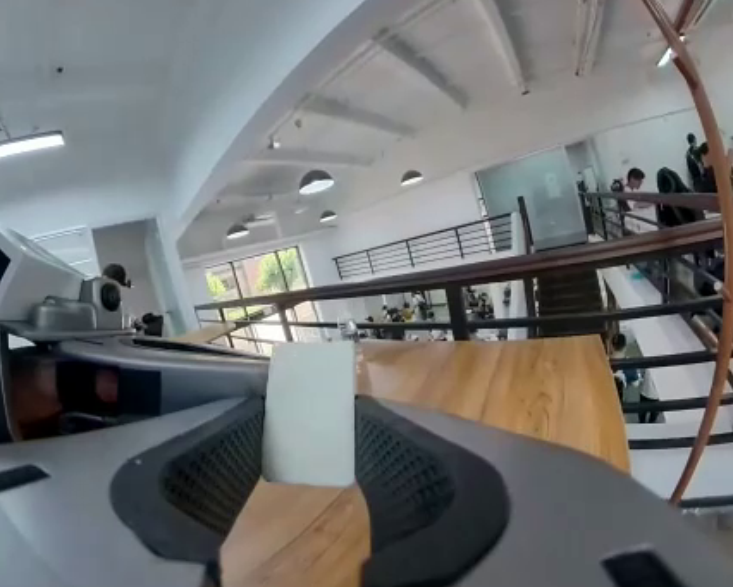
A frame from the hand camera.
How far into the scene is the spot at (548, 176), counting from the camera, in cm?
488.7 centimetres
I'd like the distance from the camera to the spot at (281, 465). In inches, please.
3.8 inches
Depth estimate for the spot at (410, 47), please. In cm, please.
281.6 centimetres
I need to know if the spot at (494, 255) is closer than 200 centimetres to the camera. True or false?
False
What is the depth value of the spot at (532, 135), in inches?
175.6 inches
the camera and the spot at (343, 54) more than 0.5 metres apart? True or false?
True
